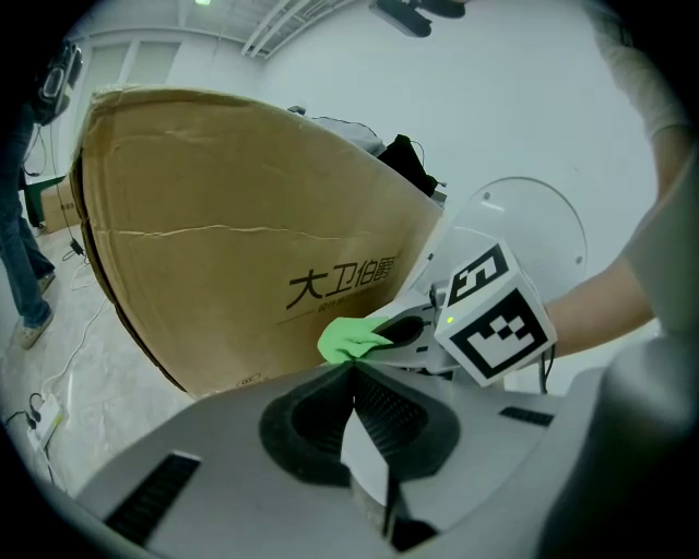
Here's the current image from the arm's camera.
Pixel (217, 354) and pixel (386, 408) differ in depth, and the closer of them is pixel (386, 408).
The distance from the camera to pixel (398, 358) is 14.8 cm.
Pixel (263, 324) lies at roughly 25.5 cm from the camera.
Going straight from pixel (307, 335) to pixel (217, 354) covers 20.0 cm.
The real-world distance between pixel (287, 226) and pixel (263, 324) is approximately 16.9 cm.
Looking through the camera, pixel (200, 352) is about 18.6 cm away.
